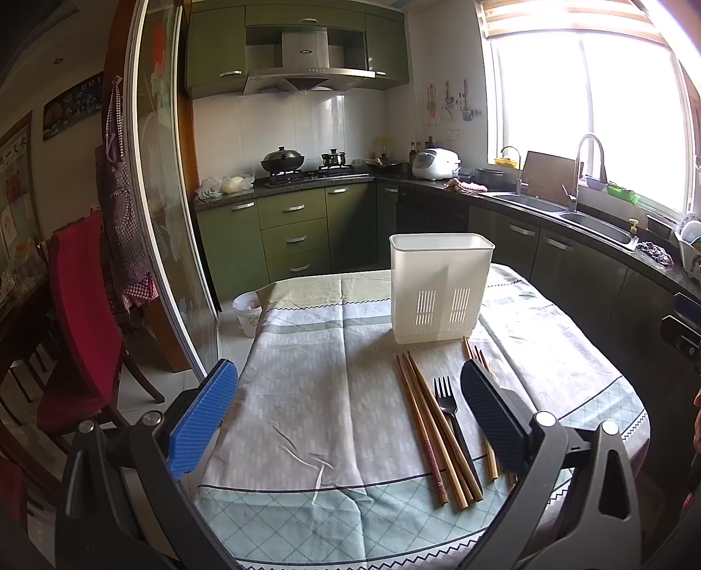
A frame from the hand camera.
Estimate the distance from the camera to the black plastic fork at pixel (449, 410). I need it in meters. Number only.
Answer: 0.29
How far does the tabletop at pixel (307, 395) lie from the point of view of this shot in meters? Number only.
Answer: 0.33
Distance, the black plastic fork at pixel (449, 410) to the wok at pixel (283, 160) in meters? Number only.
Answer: 1.81
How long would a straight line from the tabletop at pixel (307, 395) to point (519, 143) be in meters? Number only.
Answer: 1.89
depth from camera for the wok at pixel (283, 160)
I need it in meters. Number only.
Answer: 1.67
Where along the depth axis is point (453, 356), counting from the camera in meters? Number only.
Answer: 0.37
